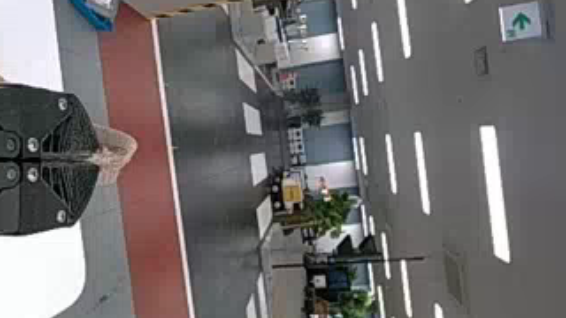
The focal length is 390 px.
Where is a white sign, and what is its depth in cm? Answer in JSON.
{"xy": [520, 20], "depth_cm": 247.8}
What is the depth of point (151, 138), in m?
2.77
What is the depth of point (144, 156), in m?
2.62
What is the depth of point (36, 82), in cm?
45.4
